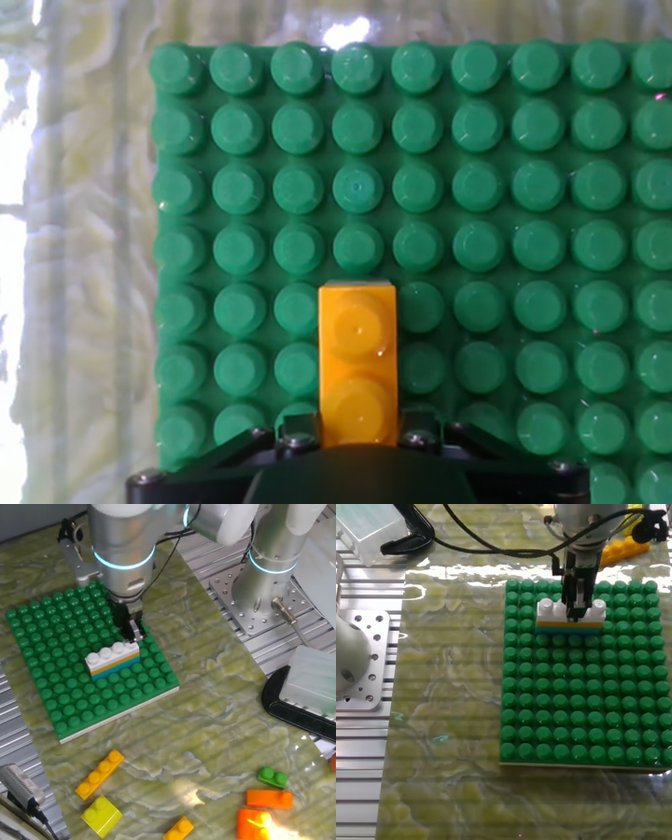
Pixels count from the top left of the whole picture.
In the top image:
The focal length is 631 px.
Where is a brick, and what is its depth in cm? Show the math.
Location: (359, 349)
Edge pixels: (320, 365), (398, 363)
Apparent size = √((398 − 320)² + (365 − 363)²) = 78 px
True size ≈ 3.1 cm
Distance from the camera = focal length × true size / apparent size = 631 × 3.1 / 78 = 25.1 cm
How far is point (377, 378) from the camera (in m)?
0.25
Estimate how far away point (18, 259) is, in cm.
39.2
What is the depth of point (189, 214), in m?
0.34
